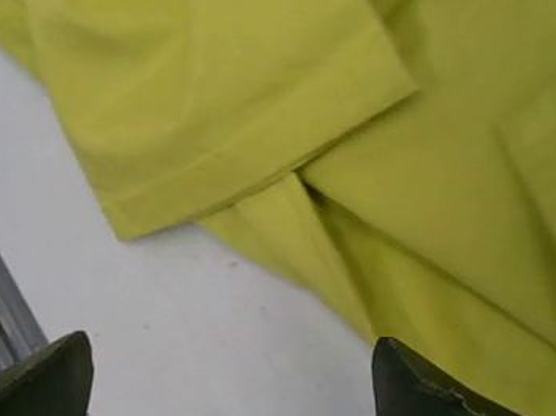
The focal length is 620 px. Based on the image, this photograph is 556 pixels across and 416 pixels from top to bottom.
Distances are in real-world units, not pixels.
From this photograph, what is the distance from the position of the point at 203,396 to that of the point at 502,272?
0.16 m

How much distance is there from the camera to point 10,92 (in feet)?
1.31

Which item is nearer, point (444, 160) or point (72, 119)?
point (444, 160)

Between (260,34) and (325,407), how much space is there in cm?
16.0

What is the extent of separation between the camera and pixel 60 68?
11.45 inches

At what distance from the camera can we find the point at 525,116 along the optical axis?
0.768 feet

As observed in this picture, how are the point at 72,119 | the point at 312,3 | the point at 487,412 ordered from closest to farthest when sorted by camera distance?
the point at 487,412 → the point at 312,3 → the point at 72,119

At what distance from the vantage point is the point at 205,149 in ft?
0.86

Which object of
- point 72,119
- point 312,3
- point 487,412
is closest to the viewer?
point 487,412

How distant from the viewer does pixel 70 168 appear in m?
0.37

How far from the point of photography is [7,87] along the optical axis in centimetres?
40.2

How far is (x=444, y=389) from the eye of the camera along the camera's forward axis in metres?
0.11

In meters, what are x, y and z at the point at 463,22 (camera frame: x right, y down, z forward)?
(0.072, -0.072, 0.255)

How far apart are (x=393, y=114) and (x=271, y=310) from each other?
0.10m

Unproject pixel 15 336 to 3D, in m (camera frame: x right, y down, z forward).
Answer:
(-0.169, 0.082, 0.386)

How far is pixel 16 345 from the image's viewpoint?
15.12 inches

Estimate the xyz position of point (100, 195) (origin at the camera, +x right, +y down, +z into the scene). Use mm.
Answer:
(-89, -6, 312)

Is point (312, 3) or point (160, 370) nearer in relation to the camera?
point (312, 3)

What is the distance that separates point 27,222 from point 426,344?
0.851ft

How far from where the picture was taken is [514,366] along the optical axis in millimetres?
232

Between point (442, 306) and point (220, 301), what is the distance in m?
0.11

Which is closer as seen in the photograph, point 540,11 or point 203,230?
point 540,11

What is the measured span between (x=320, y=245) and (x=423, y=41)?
9.3cm
